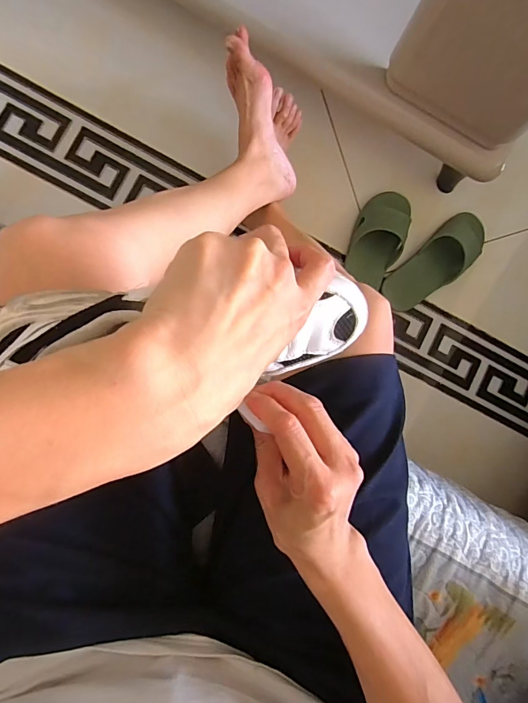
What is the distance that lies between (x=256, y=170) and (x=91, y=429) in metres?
0.534

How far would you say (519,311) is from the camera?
1.112m

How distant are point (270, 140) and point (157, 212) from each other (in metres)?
0.279

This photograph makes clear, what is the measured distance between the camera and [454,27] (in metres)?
0.528

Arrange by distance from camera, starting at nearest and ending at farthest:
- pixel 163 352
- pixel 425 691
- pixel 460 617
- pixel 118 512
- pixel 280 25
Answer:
pixel 163 352 < pixel 425 691 < pixel 118 512 < pixel 460 617 < pixel 280 25

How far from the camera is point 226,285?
0.565 ft

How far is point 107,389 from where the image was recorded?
13.3 centimetres

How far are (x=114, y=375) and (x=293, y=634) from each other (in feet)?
1.051

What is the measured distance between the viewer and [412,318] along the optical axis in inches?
31.14

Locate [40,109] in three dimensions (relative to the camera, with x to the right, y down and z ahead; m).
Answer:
(-0.402, -0.435, 0.705)

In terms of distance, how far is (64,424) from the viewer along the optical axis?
0.127 metres

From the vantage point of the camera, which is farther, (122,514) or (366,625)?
(122,514)

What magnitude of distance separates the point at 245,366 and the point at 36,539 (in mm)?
251

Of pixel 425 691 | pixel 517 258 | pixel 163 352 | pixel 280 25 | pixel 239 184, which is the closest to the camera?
pixel 163 352

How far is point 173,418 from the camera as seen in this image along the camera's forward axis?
0.145 meters

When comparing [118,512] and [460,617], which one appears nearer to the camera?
[118,512]

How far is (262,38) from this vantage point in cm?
67.5

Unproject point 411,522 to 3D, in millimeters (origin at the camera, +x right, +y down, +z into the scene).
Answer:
(160, 185, 424)

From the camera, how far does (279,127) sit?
0.650 metres

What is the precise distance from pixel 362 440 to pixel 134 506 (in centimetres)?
20.6

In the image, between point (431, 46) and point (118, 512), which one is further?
point (431, 46)

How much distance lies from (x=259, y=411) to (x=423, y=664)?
211 millimetres

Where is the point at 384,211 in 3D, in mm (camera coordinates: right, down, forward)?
(229, -267, 747)
